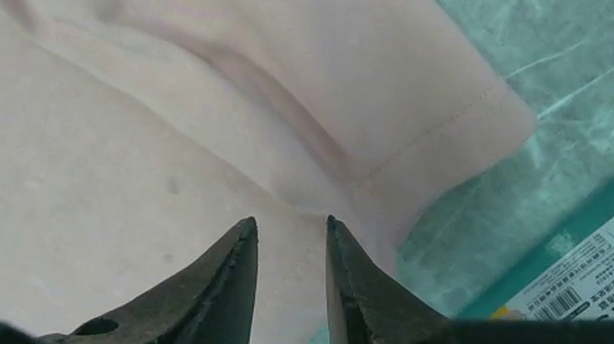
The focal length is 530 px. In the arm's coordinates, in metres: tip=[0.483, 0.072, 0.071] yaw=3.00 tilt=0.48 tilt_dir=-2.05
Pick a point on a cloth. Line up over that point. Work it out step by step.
Cloth: at (140, 49)
Going straight down, the gripper lands at: (272, 163)
Offset right in the picture ~ -0.042 m
Offset up in the picture ~ 0.042 m
Picture right, in the arm's axes = (cos(yaw), sin(yaw)) = (cos(3.00), sin(3.00)) = (-0.990, 0.141)
Picture up, in the arm's axes = (-sin(yaw), cos(yaw)) = (-0.141, -0.990)
Move = offset right * picture right + offset up * picture up = -0.042 * (-0.990, 0.141) + 0.042 * (-0.141, -0.990) = (0.036, -0.048) m
New position = tip + move = (0.483, 0.072) + (0.036, -0.048) = (0.519, 0.024) m
Distance to move = sqrt(0.036**2 + (-0.048)**2) = 0.060 m
Already lined up (within 0.02 m)? 0.060 >= 0.02, so no
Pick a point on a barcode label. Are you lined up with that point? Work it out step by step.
Barcode label: at (568, 298)
Going straight down, the gripper lands at: (272, 163)
Offset right in the picture ~ 0.105 m
Offset up in the picture ~ -0.047 m
Picture right, in the arm's axes = (cos(yaw), sin(yaw)) = (cos(3.00), sin(3.00)) = (-0.990, 0.141)
Picture up, in the arm's axes = (-sin(yaw), cos(yaw)) = (-0.141, -0.990)
Move = offset right * picture right + offset up * picture up = 0.105 * (-0.990, 0.141) + (-0.047) * (-0.141, -0.990) = (-0.097, 0.061) m
New position = tip + move = (0.483, 0.072) + (-0.097, 0.061) = (0.386, 0.133) m
Distance to move = sqrt((-0.097)**2 + 0.061**2) = 0.115 m
Lined up (within 0.02 m)? 0.115 >= 0.02, so no
